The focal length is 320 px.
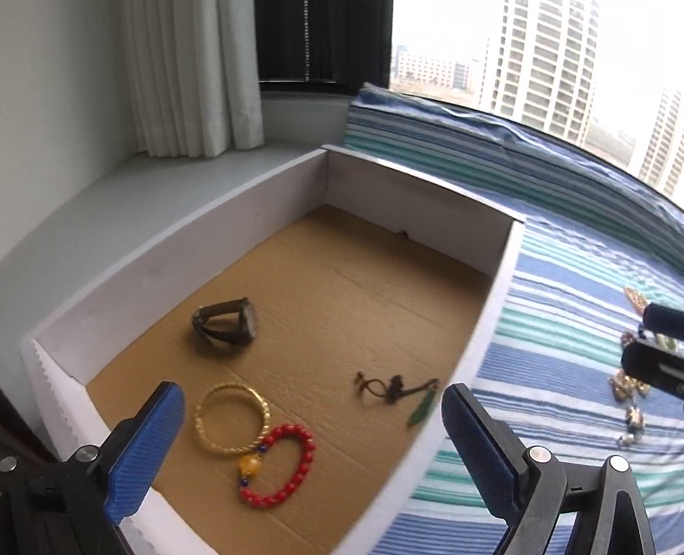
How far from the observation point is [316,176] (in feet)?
1.53

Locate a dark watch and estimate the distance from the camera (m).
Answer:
[225, 325], 0.326 m

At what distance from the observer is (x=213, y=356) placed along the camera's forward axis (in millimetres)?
298

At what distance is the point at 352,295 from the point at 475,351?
0.606 ft

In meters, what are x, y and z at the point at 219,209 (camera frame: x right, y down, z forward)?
(-0.136, -0.077, 0.338)

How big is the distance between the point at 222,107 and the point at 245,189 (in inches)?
16.53

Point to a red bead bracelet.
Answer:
[282,466]

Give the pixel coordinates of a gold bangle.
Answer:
[233, 419]

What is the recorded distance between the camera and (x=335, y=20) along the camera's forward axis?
0.62 m

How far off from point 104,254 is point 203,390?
0.32m

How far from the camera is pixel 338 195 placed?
496mm

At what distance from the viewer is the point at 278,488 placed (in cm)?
21.2

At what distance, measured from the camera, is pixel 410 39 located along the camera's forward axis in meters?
0.63

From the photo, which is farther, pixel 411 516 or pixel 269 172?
pixel 269 172

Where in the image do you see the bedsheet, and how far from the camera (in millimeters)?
(549, 367), 313 millimeters

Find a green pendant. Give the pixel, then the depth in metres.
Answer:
[392,388], 0.284 metres

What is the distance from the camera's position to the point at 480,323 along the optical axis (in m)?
0.23

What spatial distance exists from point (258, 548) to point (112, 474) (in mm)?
197

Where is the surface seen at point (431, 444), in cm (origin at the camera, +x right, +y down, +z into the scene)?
(5.3, 9.3, 16.1)

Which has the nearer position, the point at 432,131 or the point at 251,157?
the point at 432,131

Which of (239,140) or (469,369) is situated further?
(239,140)

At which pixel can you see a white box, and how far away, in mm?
(492, 310), 240 mm

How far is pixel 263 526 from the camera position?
18.8cm
